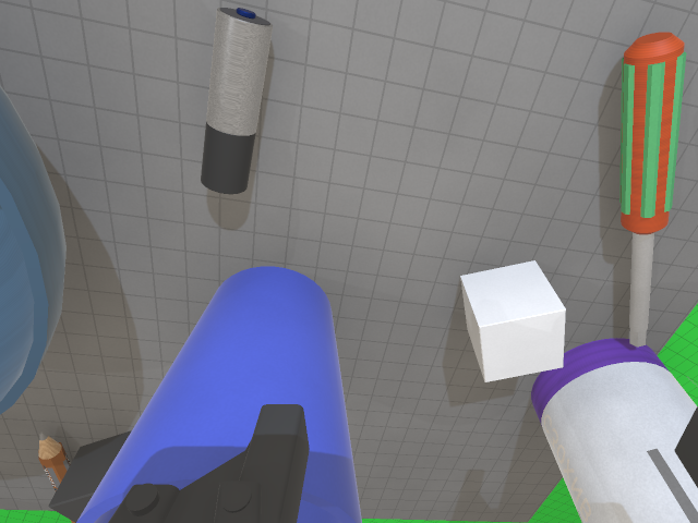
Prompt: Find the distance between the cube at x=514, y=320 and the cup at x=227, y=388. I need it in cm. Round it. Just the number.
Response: 10

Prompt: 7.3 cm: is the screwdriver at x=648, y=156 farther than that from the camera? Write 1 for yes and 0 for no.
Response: 1

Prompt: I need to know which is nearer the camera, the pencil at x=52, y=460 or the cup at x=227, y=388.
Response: cup

